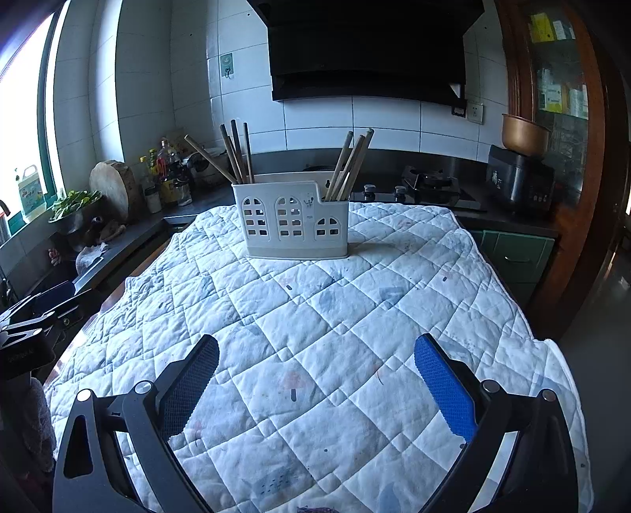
Say the depth of point column 273, row 82. In cm, please. Leave out the unit.
84.9
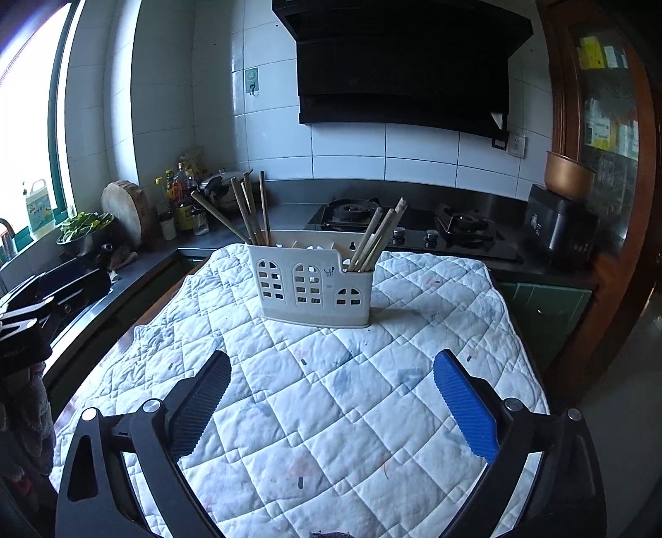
Say the depth of point column 206, row 470. In cm, please. Leave out the unit.
20.5
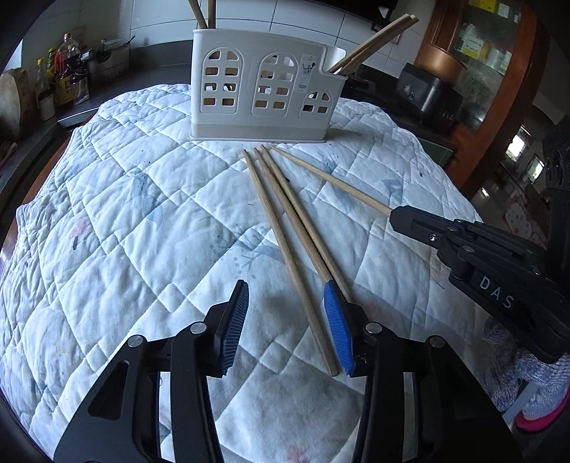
Say the depth of point column 155, row 75. In cm, please. Leave out the unit.
53.4
